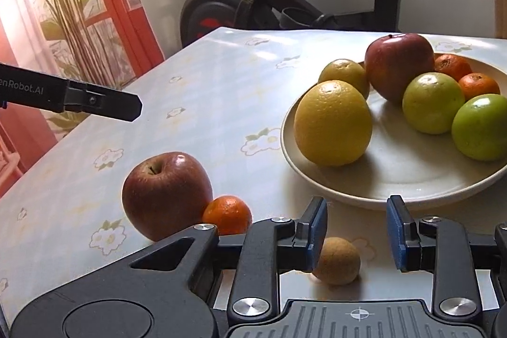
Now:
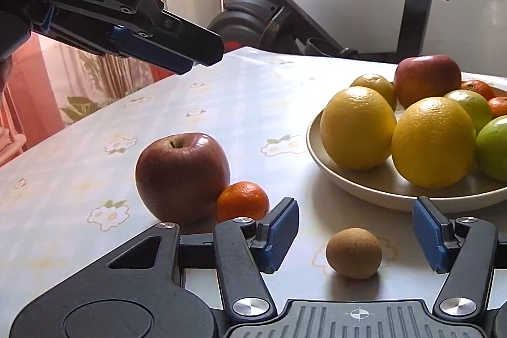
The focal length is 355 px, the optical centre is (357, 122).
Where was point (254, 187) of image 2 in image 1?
[235, 202]
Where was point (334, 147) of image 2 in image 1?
[308, 147]
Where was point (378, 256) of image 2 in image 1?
[355, 263]
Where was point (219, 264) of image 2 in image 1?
on the gripper
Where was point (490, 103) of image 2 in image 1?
[462, 83]
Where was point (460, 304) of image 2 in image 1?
on the gripper
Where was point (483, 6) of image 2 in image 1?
out of view
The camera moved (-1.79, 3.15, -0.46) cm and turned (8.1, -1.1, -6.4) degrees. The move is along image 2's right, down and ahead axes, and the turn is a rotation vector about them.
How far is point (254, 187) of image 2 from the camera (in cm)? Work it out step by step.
Match in image 1: (235, 202)
Lens distortion: too large to triangulate
Depth ≈ 20.8 cm
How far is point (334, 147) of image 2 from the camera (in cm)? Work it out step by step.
Match in image 1: (308, 147)
Lens distortion: small
Corrected for the turn = (308, 147) rotated by (-8.1, 1.1, 6.4) degrees = (309, 193)
Parallax in y = 193 - 147 = 46 px
Pixels from centre = 193 - 122 = 71 px
Depth = (focal length * move down - pixels from centre * move ahead) / parallax = (355 * 3.15 - 71 * (-0.46)) / 46 = (1118.25 - (-32.66)) / 46 = 1150.91 / 46 = 25.0 cm
